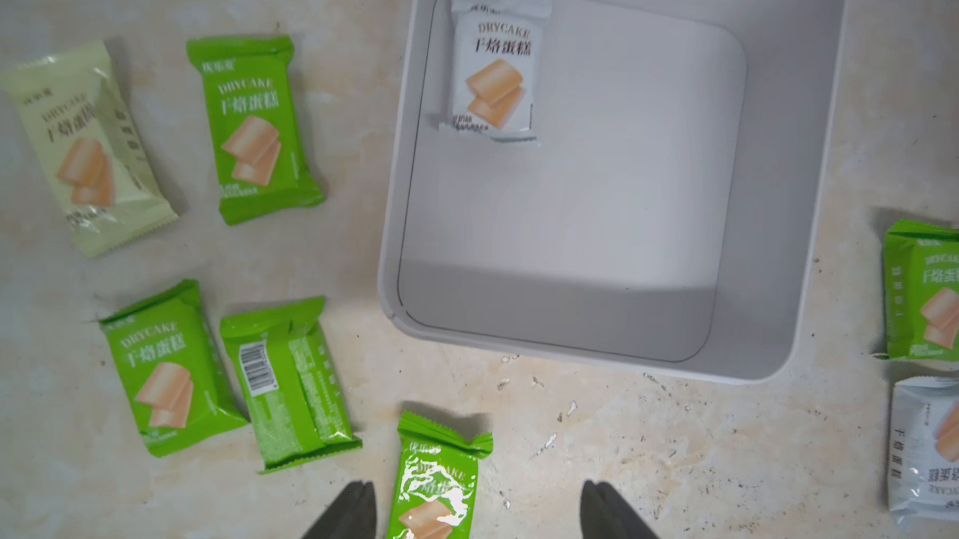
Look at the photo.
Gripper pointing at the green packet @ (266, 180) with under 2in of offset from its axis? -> No.
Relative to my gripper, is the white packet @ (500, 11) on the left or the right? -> Right.
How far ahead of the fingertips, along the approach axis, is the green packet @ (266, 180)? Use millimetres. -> 125mm.
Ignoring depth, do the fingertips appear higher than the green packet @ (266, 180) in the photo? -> No.
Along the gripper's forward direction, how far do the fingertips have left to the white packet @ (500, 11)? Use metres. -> 0.169m.
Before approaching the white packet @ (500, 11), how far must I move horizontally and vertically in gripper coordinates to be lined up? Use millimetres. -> Right by 20mm, then up by 123mm.
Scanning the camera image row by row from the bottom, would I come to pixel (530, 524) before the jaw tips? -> Yes.
